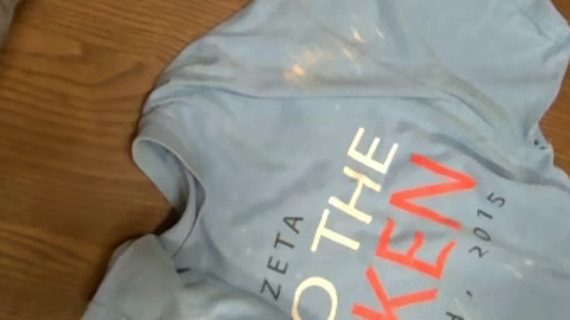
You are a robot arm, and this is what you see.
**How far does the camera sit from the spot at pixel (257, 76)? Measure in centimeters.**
37.1 centimeters

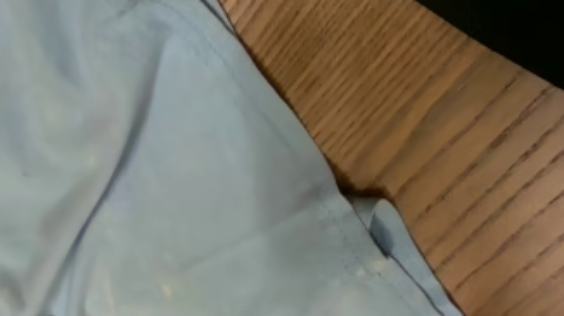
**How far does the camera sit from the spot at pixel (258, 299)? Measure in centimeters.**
24.8 centimeters

